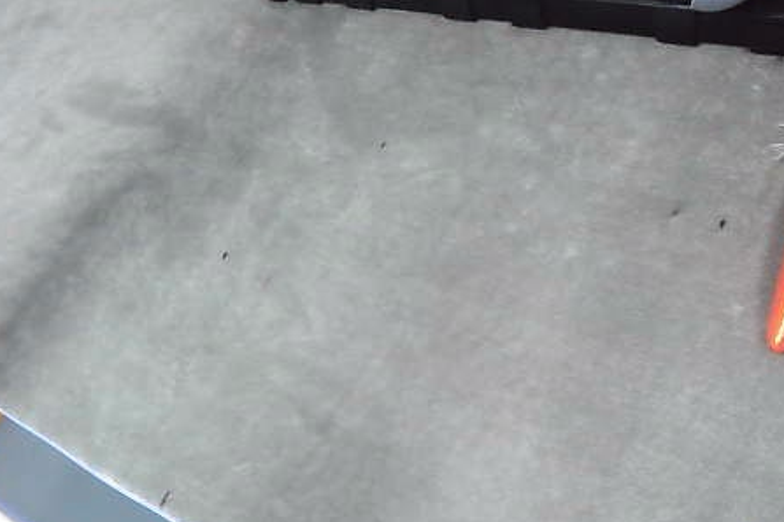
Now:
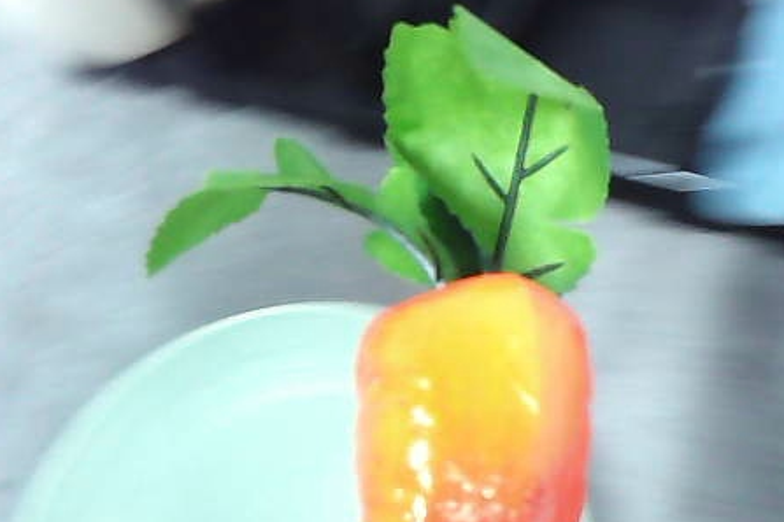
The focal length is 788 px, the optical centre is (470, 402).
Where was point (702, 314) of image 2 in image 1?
[673, 98]
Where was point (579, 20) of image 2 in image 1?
out of view
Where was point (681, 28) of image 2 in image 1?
out of view
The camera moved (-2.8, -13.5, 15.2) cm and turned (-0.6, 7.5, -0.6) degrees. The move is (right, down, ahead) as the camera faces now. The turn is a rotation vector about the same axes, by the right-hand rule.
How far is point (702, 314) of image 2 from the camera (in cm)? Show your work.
In image 1: (673, 98)
Lens distortion: small
With the camera's turn undone = (673, 98) rotated by (0.6, -7.5, 0.6) degrees = (570, 98)
Disparity in y = 98 - 314 = -216 px
Pixels from centre = 98 - 402 = -304 px
Depth = (focal length × move down - pixels from centre × move ahead) / disparity = (788 × (-13.5) - (-304) × 15.2) / (-216) = (-10638 - (-4620.8)) / (-216) = -6017.2 / (-216) = 27.9 cm
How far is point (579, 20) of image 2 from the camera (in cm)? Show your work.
In image 1: out of view, so can't triangulate
Estimated depth ≈ 33.0 cm
